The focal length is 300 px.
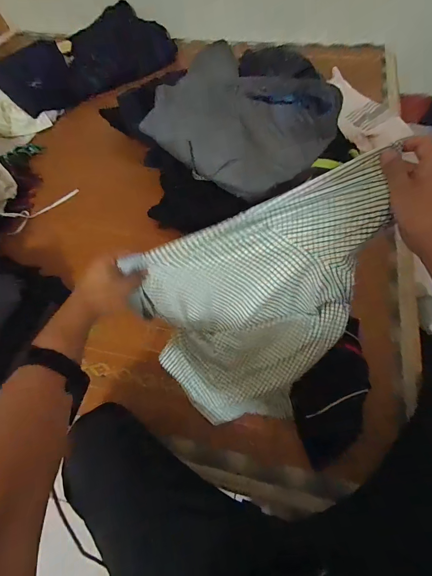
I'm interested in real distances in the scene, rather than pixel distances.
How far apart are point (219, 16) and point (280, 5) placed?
1.114 feet

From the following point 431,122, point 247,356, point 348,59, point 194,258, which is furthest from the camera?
point 431,122

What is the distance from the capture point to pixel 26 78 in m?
1.204

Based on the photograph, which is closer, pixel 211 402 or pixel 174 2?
pixel 211 402

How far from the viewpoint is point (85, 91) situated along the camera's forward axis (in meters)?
1.290

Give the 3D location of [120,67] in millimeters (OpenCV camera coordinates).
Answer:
(-424, -976, 1356)

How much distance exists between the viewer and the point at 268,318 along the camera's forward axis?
54.0 centimetres

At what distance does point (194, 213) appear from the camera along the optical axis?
0.901m

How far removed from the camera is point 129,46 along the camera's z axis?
1.376 m

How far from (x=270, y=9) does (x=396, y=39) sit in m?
0.644

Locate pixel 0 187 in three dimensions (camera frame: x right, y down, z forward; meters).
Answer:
(-0.663, -0.310, 0.934)

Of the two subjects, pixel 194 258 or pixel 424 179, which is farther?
pixel 194 258

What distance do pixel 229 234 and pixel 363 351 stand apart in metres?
0.425

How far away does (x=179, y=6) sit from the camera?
170.6cm

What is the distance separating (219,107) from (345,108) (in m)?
0.653

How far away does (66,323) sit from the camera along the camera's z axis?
0.369 metres

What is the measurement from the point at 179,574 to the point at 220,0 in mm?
2292

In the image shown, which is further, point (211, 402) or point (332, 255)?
point (211, 402)

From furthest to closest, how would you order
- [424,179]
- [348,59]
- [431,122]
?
1. [431,122]
2. [348,59]
3. [424,179]

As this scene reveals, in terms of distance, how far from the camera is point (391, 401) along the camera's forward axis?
616 millimetres

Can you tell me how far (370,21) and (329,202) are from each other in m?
1.603

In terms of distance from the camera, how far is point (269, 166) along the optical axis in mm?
871

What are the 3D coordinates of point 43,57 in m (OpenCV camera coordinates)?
(-0.691, -0.922, 1.225)
